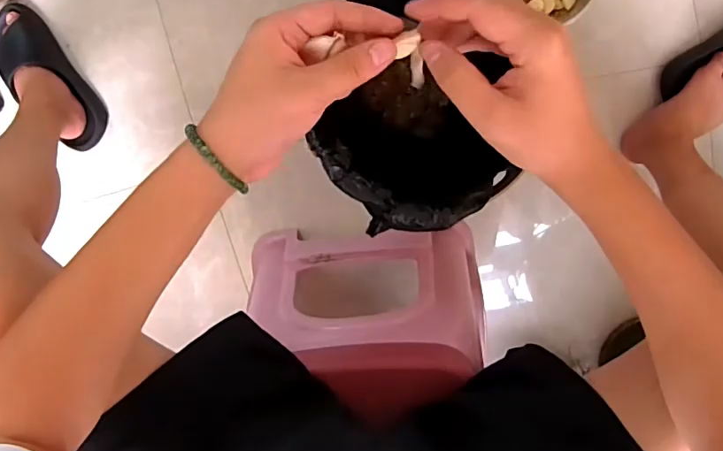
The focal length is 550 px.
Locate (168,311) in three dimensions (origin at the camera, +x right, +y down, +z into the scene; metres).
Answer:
(-0.314, 0.141, 0.844)

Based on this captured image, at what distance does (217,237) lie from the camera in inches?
32.72

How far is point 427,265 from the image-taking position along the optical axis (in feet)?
2.29

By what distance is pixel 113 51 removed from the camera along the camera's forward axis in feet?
2.41

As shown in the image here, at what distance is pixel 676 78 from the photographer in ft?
2.29

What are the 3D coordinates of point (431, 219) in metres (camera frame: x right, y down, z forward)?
(0.065, -0.006, 0.505)

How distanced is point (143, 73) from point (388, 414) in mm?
591

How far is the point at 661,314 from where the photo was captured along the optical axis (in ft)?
0.97

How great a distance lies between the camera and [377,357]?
54.7 cm

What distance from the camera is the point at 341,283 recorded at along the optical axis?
785mm

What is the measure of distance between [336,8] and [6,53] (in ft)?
2.19

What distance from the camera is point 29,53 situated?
26.42 inches

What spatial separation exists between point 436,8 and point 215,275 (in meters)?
0.65

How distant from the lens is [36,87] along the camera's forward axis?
0.63m

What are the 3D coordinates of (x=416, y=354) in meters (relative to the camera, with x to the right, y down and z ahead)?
(0.058, 0.133, 0.554)
